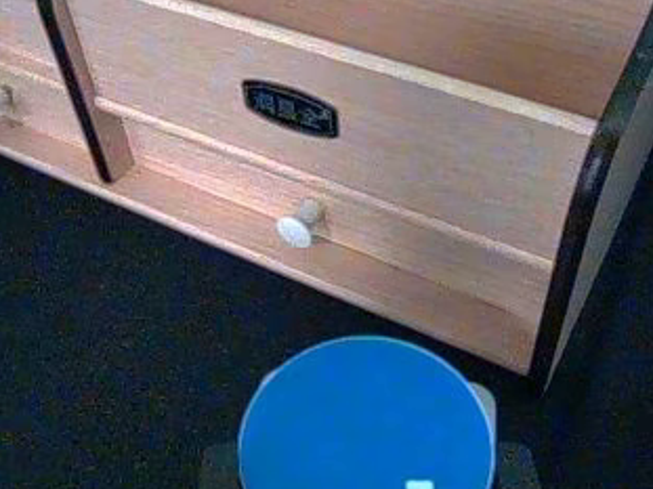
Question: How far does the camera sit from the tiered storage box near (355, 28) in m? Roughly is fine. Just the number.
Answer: 0.27

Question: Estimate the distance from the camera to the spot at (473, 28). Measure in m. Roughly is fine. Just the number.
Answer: 0.25

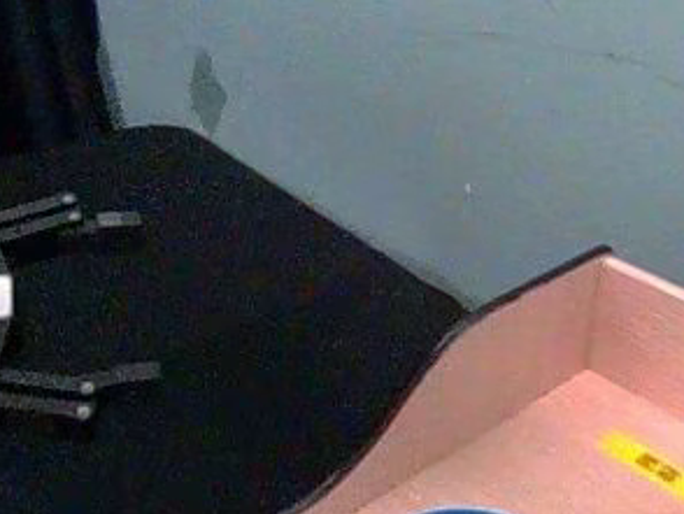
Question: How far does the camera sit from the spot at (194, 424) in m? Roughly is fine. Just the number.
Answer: 0.50

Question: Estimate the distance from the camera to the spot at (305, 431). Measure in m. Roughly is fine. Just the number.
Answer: 0.49

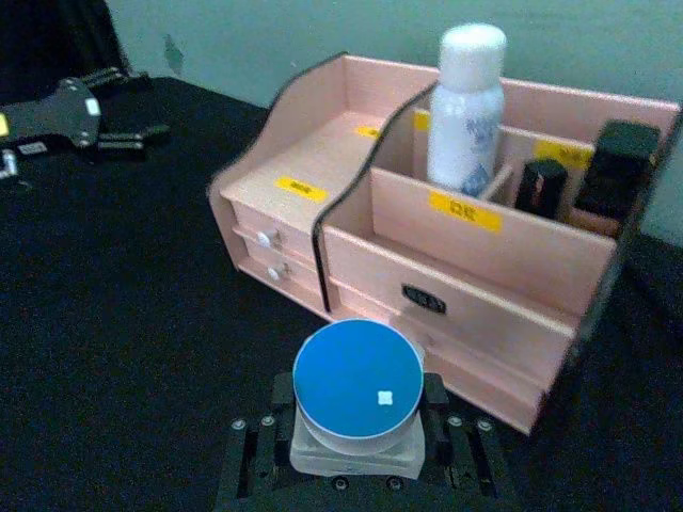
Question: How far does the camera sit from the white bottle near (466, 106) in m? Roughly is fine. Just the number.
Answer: 0.24

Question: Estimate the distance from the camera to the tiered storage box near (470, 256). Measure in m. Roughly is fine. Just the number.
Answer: 0.29

